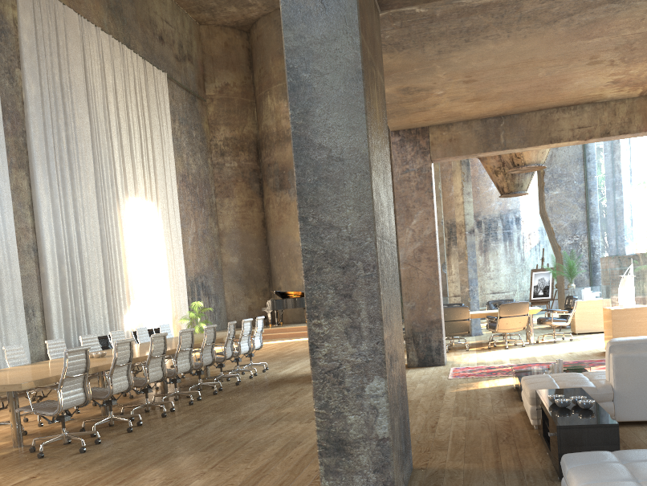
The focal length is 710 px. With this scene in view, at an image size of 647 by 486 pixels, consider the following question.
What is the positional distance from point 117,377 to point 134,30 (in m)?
16.3

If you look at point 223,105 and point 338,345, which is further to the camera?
point 223,105

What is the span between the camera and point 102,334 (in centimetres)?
1711

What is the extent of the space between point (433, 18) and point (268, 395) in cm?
516

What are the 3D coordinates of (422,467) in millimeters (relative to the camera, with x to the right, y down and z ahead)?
(732, 1639, 5025)

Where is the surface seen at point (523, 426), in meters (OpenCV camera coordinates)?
(1.80, 1.64, 6.23)

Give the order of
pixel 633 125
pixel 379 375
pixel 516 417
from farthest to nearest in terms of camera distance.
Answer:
pixel 633 125, pixel 516 417, pixel 379 375

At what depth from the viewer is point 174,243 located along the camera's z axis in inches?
874

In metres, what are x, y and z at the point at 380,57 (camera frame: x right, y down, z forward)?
(0.39, -1.25, 5.12)

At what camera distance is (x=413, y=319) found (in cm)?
1161

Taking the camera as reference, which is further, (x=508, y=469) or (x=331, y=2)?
(x=508, y=469)

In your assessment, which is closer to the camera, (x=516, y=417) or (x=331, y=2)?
(x=331, y=2)

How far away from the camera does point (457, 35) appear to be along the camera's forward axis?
7715 millimetres

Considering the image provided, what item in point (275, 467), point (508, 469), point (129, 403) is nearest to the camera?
point (508, 469)

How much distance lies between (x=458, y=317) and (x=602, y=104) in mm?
4454

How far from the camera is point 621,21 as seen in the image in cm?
779

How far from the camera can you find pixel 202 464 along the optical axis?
5.65 meters

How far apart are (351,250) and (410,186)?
308 inches

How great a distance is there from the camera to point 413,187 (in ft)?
38.5

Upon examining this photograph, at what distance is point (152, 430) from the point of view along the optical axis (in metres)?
7.51

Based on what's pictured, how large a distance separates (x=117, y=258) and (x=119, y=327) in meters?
1.81

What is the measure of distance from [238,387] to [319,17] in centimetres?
754

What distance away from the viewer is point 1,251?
45.3 feet
